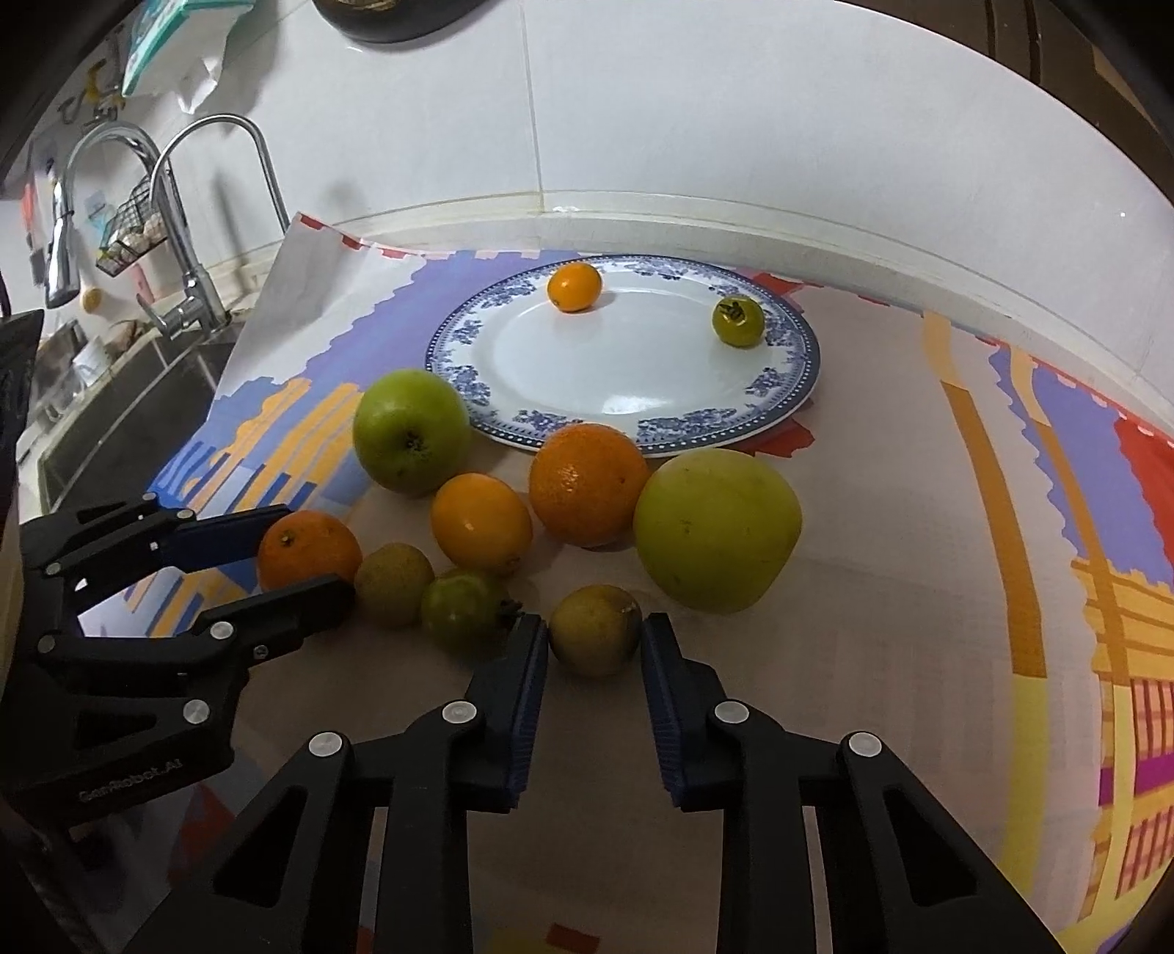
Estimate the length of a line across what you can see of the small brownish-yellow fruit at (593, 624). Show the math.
Physical size ≈ 2.6 cm
Edges: (586, 678), (600, 584)
Size in pixels = √((600 - 586)² + (678 - 584)²) = 95 px
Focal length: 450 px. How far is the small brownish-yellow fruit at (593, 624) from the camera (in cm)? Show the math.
Depth = focal length × physical size / size in pixels = 450 × 2.6 / 95 = 12.3 cm
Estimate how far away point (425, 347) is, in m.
0.26
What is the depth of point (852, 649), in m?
0.13
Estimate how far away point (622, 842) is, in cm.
9.6
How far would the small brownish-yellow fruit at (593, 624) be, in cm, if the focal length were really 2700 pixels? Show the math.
Depth = focal length × physical size / size in pixels = 2700 × 2.6 / 95 = 73.9 cm
